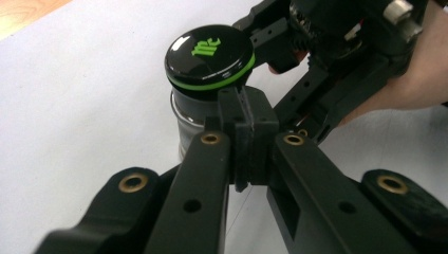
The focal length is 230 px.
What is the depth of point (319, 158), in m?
0.065
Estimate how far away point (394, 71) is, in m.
0.110
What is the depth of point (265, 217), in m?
0.177
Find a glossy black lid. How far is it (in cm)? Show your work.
Position in the image: (210, 57)
Edges: (166, 68), (251, 47)
Size in pixels = sqrt((251 - 166)^2 + (68 - 47)^2) = 88 px
True size: about 4.0 cm
Distance from the camera = focal length * true size / size in pixels = 230 * 4.0 / 88 = 10.5 cm
